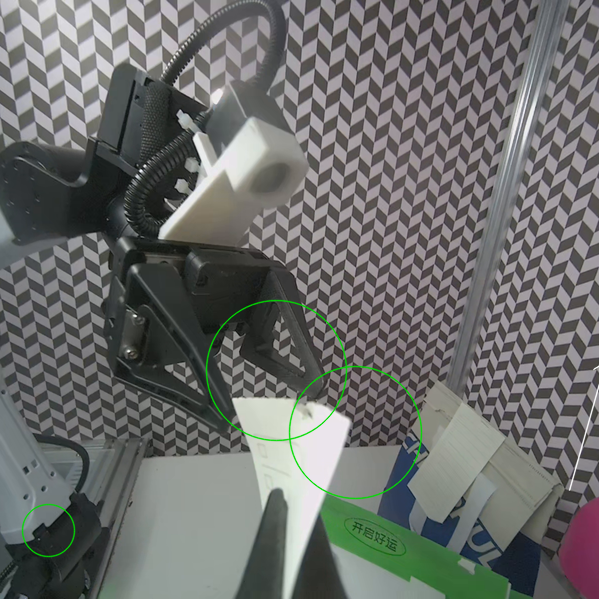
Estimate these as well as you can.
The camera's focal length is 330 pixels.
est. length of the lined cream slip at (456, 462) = 13.6cm.
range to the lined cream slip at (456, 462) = 42.7cm.
